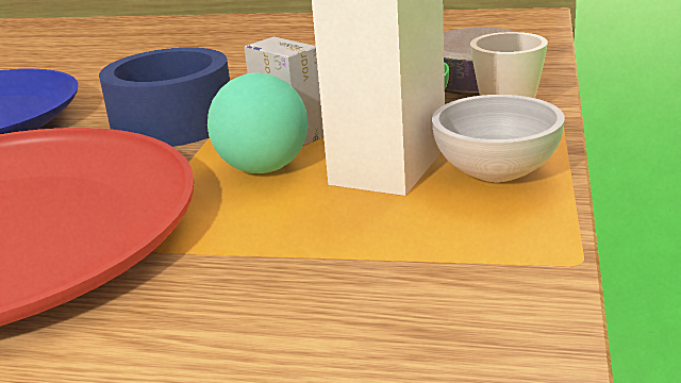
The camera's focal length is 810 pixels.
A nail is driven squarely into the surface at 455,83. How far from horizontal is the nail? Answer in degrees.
0
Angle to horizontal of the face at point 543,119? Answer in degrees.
79
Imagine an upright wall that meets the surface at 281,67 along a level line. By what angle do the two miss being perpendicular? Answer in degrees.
90
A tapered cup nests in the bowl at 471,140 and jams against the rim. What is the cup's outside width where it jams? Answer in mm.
73
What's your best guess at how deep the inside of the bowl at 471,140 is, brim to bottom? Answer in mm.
35
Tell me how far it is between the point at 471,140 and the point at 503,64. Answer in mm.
125
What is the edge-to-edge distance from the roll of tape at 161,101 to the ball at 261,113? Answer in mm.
46
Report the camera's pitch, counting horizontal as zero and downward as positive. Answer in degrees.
26
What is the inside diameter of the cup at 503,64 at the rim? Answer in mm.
48
